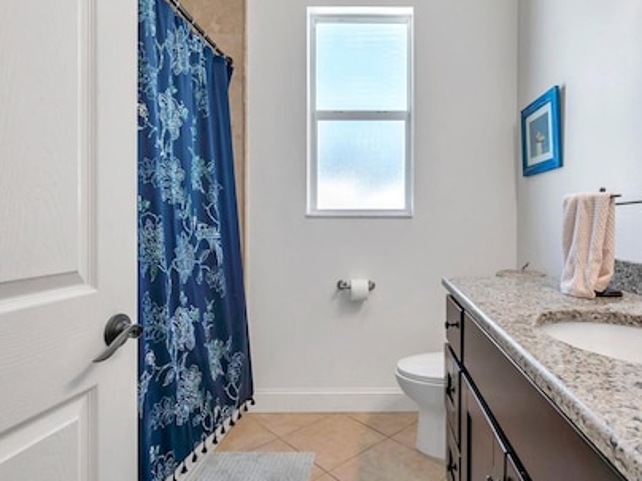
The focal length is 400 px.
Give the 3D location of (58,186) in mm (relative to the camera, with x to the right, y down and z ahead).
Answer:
(-418, -92, 727)

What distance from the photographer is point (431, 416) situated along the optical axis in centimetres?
177

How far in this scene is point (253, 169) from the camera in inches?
90.7

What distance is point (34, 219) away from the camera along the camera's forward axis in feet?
2.27

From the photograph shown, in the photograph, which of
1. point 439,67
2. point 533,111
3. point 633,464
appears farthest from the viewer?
point 439,67

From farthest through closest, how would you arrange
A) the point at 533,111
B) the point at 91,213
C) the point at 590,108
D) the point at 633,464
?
the point at 533,111 > the point at 590,108 > the point at 91,213 > the point at 633,464

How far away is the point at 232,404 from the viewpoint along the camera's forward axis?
2.00 meters

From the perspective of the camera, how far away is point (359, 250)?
7.40 feet

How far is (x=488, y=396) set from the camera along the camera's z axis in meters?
0.90

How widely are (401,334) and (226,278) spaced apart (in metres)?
1.00

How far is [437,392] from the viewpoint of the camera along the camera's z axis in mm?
1659

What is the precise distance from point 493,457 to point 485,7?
2.22 meters

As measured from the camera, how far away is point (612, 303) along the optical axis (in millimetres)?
960

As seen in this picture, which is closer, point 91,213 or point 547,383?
point 547,383

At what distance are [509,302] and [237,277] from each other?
4.42ft

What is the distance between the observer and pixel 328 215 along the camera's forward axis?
7.44 ft

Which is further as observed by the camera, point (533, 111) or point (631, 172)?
point (533, 111)

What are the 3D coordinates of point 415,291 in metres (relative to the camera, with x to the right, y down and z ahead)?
(0.55, 0.28, 2.22)

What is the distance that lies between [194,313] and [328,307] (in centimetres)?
82

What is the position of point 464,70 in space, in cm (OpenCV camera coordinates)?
(82, -96, 211)

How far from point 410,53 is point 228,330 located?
1773 millimetres

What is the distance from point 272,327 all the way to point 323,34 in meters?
1.71
